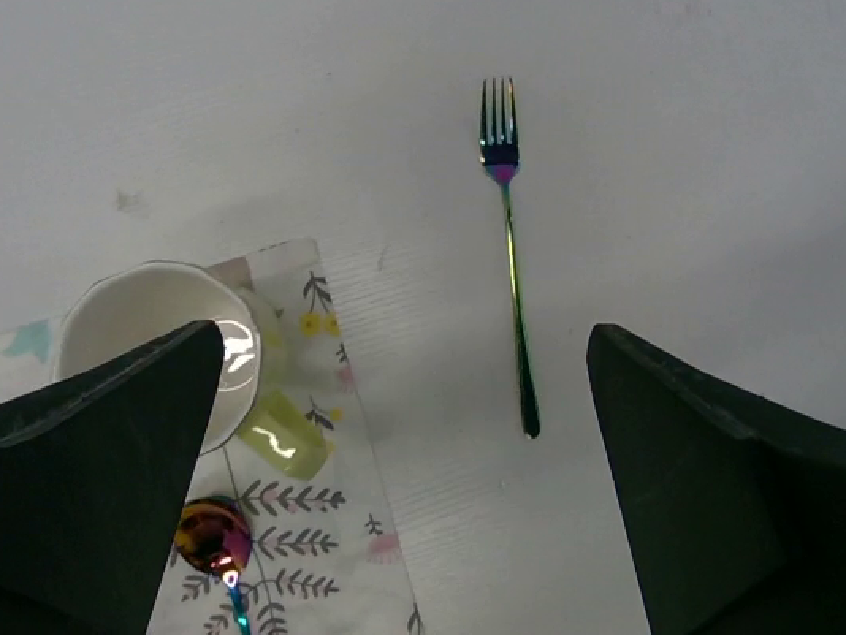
If this photo were converted to a disparity image with closer points shown lighter, which would be darker, the fork at pixel x=499, y=127 or the cup at pixel x=129, y=309? -> the fork
Would a small leftward shift of the gripper, as seen by the wrist camera, take it away from or toward the fork at pixel x=499, y=127? -> away from
Is the statement 'the cup at pixel x=129, y=309 is to the left of the gripper, as the camera sees it' true or false? -> true
If someone looked at this image through the back of the sheet, on which side of the cup at pixel x=129, y=309 would they see the fork at pixel x=499, y=127, right or left? -> left
To bring the camera into contact with one of the cup at pixel x=129, y=309 or the fork at pixel x=499, y=127, which needs more travel? -> the fork
